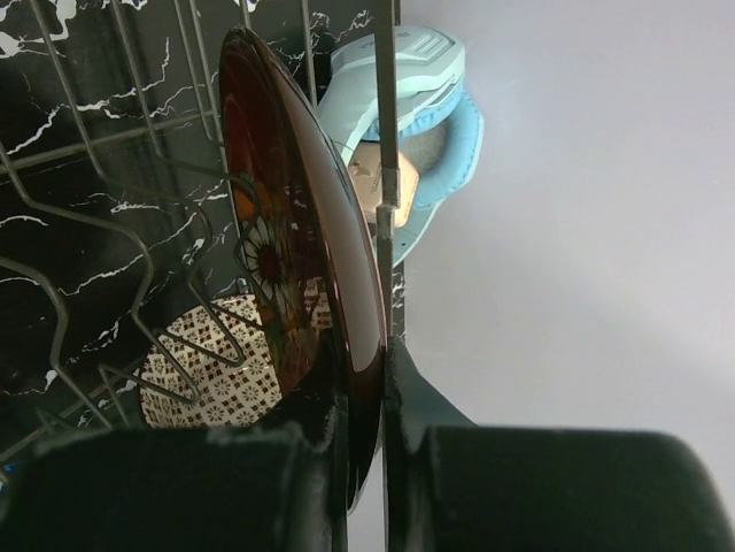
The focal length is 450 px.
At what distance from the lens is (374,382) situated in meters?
0.11

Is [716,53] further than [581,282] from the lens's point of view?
No

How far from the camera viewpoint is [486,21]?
38.8 cm

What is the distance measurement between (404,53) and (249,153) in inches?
7.80

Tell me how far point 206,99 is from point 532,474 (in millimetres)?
276

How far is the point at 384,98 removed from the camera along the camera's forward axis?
0.691ft

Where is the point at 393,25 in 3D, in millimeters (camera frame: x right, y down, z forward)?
(9, -109, 191)

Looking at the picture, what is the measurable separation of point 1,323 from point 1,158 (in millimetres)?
70

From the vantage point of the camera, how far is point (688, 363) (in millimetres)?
439

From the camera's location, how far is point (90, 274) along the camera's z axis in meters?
0.22

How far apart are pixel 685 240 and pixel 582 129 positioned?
0.13 m

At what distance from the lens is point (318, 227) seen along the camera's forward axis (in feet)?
0.34

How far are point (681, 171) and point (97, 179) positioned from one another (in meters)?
0.42

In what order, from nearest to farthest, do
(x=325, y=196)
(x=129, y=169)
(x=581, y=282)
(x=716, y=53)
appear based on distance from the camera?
1. (x=325, y=196)
2. (x=129, y=169)
3. (x=716, y=53)
4. (x=581, y=282)

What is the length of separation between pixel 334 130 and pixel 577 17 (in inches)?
8.88

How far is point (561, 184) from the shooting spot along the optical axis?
422mm

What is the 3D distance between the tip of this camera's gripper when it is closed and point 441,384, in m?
0.53

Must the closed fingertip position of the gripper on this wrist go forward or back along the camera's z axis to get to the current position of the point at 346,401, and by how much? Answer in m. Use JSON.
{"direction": "back", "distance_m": 0.056}

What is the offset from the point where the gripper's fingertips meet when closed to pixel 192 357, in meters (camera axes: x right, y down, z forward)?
(-0.100, 0.024, 0.106)

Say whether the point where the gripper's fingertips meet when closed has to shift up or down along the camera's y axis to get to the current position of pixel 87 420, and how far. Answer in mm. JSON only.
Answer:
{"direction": "down", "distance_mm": 55}

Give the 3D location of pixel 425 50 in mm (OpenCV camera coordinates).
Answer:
(37, -160, 311)

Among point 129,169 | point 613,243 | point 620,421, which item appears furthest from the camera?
point 620,421

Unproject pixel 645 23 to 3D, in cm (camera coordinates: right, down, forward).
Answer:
(20.4, -19.1, 33.1)

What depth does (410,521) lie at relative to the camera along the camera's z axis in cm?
6.0

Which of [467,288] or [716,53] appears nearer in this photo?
[716,53]

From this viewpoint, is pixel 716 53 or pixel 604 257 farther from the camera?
pixel 604 257

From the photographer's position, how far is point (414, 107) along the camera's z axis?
296 mm
